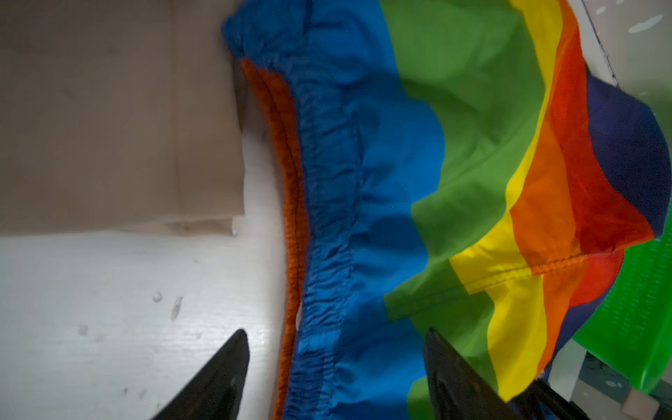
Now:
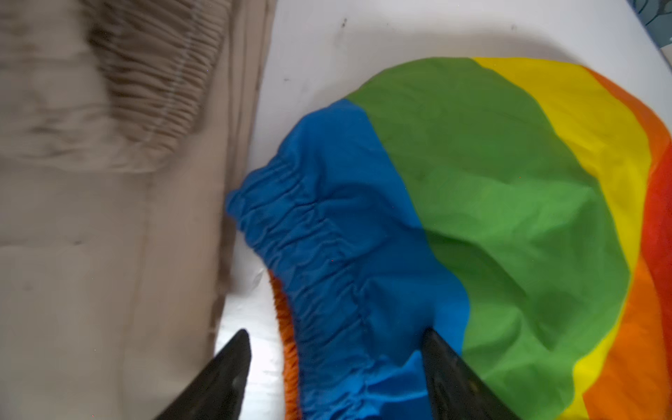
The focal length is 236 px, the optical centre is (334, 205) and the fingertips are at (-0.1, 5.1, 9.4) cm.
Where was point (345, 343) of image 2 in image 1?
[339, 150]
